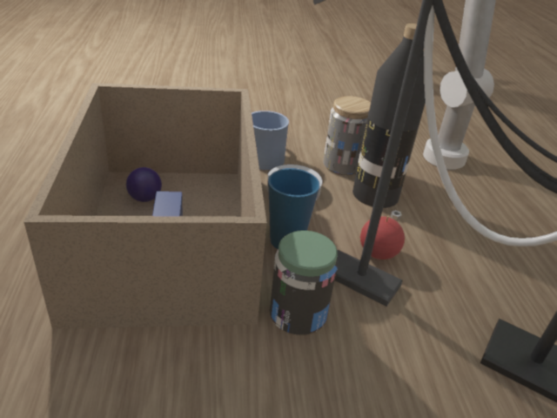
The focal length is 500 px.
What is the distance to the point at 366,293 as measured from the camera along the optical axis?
72.2cm

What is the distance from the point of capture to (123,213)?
832 millimetres

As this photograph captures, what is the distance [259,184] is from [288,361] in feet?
0.735

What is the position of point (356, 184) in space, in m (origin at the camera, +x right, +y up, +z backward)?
(0.143, 0.046, -0.925)

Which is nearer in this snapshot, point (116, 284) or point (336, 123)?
point (116, 284)

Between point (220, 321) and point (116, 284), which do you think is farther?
point (220, 321)

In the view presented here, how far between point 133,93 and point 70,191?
0.811ft

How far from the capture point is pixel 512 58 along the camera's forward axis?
1.706 meters

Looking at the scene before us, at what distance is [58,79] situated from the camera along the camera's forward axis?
1251 millimetres

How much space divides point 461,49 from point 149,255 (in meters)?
0.711

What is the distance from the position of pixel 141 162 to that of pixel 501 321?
65.1 centimetres

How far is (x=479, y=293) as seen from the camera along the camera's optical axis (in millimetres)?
756

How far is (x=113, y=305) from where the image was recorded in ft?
2.040

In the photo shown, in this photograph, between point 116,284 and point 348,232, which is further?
point 348,232

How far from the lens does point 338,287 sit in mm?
739

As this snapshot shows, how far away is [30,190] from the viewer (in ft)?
2.849

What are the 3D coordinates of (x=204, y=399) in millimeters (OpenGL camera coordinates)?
(-85, -217, -574)
